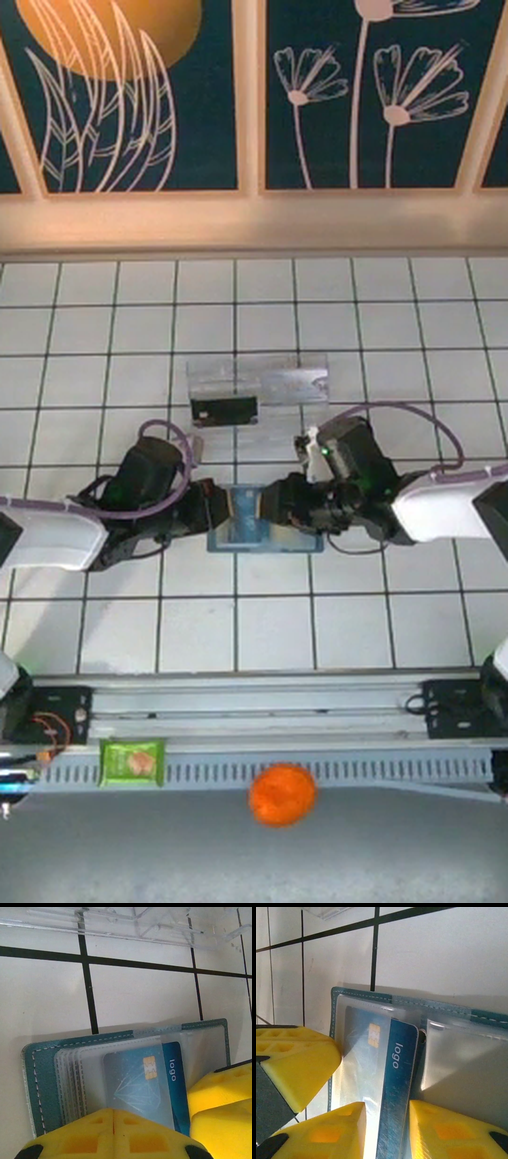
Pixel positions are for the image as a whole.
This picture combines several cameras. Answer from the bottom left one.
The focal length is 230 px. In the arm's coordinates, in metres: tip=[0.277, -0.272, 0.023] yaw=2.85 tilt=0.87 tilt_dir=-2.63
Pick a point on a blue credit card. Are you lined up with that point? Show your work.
Blue credit card: at (142, 1083)
Where the gripper would land if lowered straight down: (90, 1115)
Offset right in the picture ≈ 0.022 m
Offset up in the picture ≈ 0.014 m
Picture right, in the arm's axes = (cos(yaw), sin(yaw)) = (cos(2.85), sin(2.85)) = (-0.958, 0.287)
Picture up, in the arm's axes = (-sin(yaw), cos(yaw)) = (-0.287, -0.958)
Move = offset right * picture right + offset up * picture up = 0.022 * (-0.958, 0.287) + 0.014 * (-0.287, -0.958) = (-0.025, -0.007) m
Goal = tip + move = (0.277, -0.272) + (-0.025, -0.007) = (0.252, -0.279) m
Length of the move = sqrt((-0.025)^2 + (-0.007)^2) = 0.026 m
Lined up (within 0.02 m)? 0.026 >= 0.02, so no
